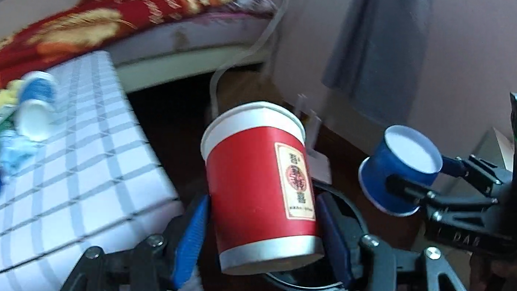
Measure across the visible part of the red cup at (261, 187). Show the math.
Real span ≈ 5.3 cm
Edges: (210, 195), (311, 180)
Apparent span = √((311 - 210)² + (195 - 180)²) = 102 px
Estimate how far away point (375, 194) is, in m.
0.19
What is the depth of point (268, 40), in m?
0.93
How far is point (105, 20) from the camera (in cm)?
44.6
